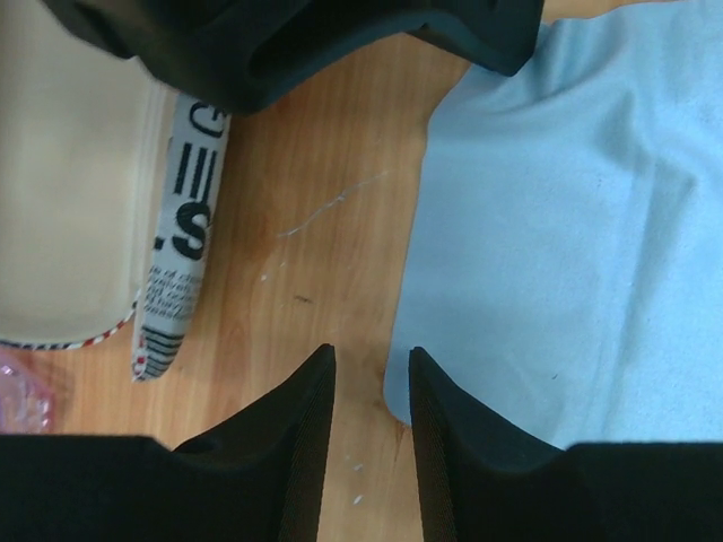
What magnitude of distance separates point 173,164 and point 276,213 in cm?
5.0

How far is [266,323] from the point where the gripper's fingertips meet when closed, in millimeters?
43

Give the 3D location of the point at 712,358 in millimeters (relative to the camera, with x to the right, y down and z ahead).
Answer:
(96, 24, 130)

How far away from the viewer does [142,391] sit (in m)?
0.191

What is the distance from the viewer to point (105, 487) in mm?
31

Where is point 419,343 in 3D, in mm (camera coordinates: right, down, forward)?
(19, 23, 156)

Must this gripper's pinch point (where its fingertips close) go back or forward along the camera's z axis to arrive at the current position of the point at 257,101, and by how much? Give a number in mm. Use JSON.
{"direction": "back", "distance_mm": 92}

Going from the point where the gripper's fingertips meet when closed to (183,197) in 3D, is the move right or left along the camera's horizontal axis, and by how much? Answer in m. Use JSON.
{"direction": "left", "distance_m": 0.048}

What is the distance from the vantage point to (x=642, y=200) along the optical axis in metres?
0.136

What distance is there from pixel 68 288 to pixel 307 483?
0.134 m

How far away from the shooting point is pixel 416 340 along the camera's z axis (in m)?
0.157

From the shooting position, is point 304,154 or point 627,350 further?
point 304,154

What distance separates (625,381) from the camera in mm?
137

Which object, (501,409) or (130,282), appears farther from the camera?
(130,282)

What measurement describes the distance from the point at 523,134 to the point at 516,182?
14 mm

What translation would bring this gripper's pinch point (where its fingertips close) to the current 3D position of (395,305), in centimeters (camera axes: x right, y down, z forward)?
(1.0, -0.9, 1.0)

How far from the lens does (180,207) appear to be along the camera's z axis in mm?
128

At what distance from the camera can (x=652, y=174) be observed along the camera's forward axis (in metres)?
0.135

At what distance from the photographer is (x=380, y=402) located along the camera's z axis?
0.161m

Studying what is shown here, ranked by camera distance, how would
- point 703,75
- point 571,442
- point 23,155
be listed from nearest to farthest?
point 571,442
point 703,75
point 23,155

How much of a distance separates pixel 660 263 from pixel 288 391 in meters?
0.109

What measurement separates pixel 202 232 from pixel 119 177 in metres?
0.078

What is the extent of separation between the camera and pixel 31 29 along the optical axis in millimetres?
169

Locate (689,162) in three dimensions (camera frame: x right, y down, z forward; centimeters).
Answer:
(9.1, -3.0, 13.2)

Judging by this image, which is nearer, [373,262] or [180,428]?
[373,262]

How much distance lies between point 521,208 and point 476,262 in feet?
0.069

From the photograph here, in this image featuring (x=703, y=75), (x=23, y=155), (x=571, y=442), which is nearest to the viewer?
(x=571, y=442)
